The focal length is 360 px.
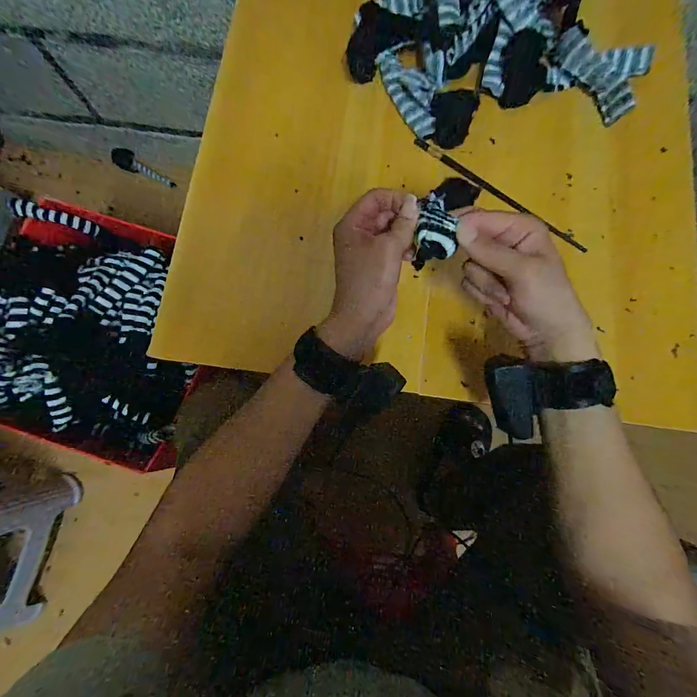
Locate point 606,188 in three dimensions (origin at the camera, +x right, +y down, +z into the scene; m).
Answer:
(0.308, -0.191, 0.432)

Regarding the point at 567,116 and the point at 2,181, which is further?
the point at 2,181

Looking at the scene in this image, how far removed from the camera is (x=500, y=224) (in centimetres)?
28.5

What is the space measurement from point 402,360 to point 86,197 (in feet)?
3.87

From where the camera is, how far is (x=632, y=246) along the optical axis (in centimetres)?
41.9

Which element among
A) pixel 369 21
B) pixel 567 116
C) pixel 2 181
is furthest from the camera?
pixel 2 181

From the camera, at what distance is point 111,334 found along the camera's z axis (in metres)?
0.51

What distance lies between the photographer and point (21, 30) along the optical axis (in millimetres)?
744

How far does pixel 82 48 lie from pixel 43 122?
0.27 m

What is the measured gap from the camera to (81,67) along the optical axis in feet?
2.65

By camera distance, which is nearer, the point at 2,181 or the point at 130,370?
the point at 130,370

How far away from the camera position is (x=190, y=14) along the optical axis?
0.65 m

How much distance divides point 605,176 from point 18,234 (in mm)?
842

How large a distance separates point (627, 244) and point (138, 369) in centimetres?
65.3

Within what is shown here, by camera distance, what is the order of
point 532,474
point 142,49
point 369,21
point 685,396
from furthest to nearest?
1. point 142,49
2. point 369,21
3. point 685,396
4. point 532,474

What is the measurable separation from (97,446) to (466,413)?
20.94 inches

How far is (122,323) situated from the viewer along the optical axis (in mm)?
512

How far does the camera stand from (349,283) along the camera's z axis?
0.957 ft

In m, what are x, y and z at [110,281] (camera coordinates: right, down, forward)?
(-0.335, -0.094, 0.509)

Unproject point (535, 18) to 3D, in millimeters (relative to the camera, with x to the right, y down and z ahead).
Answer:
(227, -401, 439)

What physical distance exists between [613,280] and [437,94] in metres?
0.31

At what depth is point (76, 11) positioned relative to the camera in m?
0.69
